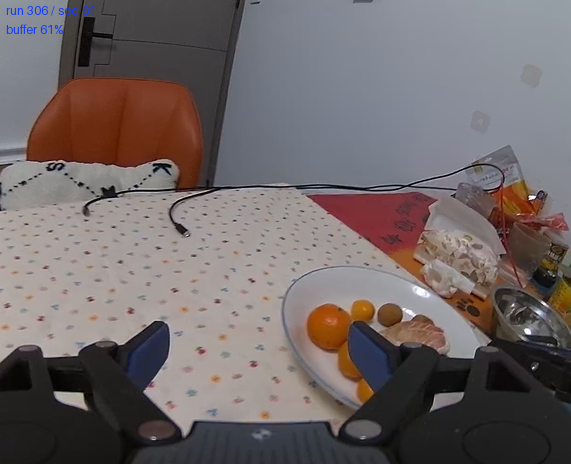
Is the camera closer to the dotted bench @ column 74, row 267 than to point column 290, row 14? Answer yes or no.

yes

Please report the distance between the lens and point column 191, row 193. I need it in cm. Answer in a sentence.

The distance between the lens and point column 191, row 193 is 58.5 cm.

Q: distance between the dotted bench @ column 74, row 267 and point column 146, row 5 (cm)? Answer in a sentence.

The direct distance between the dotted bench @ column 74, row 267 and point column 146, row 5 works out to 153.5 cm.

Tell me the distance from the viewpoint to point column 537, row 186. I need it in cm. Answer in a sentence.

Seen from the camera, point column 537, row 186 lies at a depth of 70.8 cm.

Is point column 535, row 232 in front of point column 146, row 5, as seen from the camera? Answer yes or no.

yes

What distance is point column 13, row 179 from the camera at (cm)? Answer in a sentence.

The picture puts point column 13, row 179 at a depth of 65.2 cm.

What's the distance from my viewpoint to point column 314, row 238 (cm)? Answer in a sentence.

The z-distance from the camera to point column 314, row 238 is 52.9 cm.

